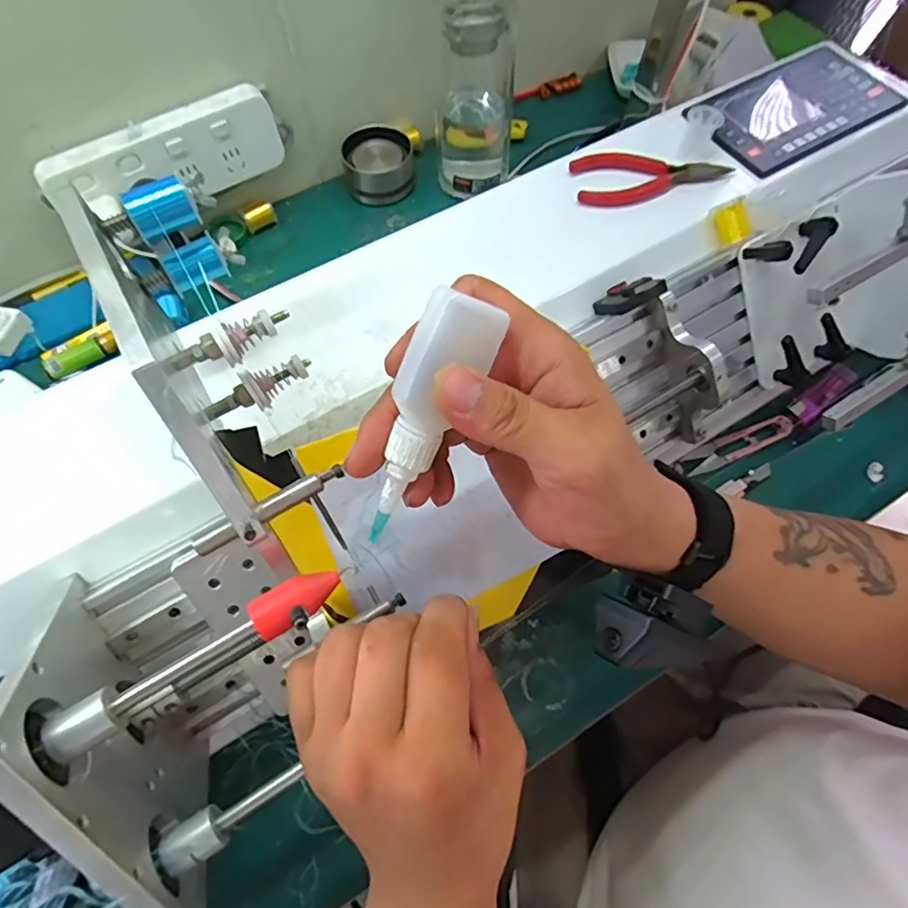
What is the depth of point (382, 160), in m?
0.58
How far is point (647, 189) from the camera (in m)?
0.43
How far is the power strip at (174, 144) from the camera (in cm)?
51.6
